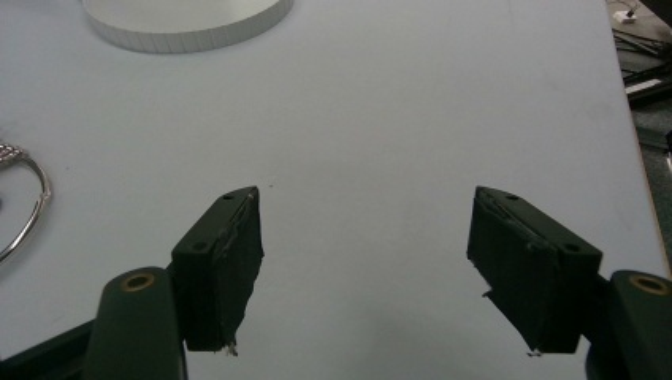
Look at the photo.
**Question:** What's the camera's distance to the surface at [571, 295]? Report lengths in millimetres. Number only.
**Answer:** 67

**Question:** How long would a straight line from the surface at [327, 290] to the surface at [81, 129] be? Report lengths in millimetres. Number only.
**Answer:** 174

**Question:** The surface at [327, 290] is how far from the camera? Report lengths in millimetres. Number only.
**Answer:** 146

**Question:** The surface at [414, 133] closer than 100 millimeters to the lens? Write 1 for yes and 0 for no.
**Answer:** 0

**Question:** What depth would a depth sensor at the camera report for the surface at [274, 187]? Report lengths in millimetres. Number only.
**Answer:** 178

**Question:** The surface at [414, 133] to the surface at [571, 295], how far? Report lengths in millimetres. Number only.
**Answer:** 147

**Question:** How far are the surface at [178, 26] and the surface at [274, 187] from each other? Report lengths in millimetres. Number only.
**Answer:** 157

